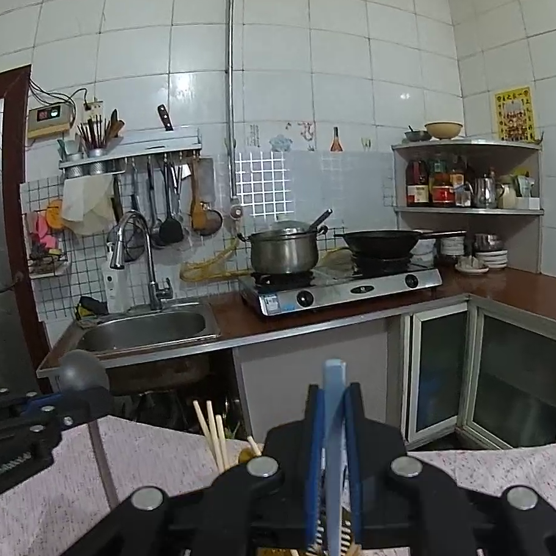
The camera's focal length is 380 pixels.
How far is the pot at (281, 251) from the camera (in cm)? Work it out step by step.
Actual span ≈ 15.6 cm
Opposite edges: (282, 228), (286, 274)
Span in pixels = √((286 - 282)² + (274 - 228)²) = 46 px
Depth = focal length × actual span / span in pixels = 380 × 15.6 / 46 = 128.9 cm
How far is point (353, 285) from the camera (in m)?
1.28
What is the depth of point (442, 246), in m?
1.89
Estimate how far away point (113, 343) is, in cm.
110.8
